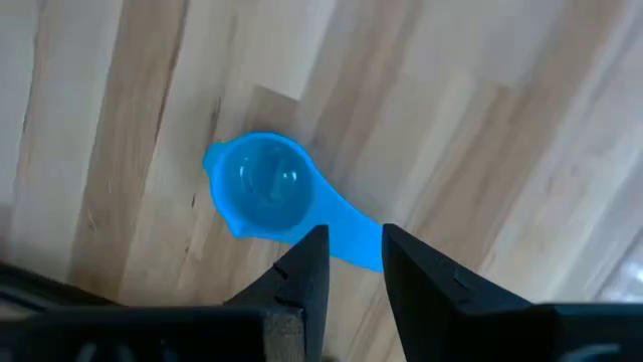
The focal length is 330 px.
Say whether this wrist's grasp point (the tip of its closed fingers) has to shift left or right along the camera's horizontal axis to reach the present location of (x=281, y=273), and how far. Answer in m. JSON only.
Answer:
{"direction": "left", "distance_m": 0.020}

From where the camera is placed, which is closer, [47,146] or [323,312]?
[323,312]

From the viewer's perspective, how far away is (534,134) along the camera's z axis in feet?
0.710

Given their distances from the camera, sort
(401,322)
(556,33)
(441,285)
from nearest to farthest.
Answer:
(441,285), (401,322), (556,33)

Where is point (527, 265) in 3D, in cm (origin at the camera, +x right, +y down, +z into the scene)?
(14.6, 6.1, 23.6)

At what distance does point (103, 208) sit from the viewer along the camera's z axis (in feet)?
0.823

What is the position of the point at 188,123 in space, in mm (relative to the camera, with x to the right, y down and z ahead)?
(-99, -42, 232)

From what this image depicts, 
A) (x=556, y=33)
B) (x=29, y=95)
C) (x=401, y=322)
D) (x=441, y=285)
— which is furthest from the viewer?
(x=29, y=95)

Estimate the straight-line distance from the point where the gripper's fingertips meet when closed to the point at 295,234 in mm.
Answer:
102

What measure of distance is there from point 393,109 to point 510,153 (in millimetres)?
85

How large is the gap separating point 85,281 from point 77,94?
150mm

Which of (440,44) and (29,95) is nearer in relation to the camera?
(440,44)

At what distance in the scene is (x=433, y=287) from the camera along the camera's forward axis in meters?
0.066

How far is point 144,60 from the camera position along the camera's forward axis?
225 millimetres

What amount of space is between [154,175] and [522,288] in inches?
11.28

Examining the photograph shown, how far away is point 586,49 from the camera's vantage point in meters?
0.204

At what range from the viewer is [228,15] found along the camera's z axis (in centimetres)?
21.4

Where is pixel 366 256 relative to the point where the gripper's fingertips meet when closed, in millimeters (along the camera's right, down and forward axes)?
(14, 30, 102)

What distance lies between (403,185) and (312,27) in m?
0.122

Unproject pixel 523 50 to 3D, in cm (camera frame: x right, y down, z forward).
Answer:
(12.5, -8.4, 20.6)

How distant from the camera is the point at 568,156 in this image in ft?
0.714

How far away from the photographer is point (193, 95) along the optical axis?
0.227m

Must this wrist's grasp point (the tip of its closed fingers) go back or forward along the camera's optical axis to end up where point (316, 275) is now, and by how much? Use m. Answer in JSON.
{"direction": "back", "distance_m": 0.037}

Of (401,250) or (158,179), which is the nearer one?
(401,250)

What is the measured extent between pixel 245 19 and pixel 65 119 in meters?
0.154

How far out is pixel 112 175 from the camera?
0.245 metres

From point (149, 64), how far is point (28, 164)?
127mm
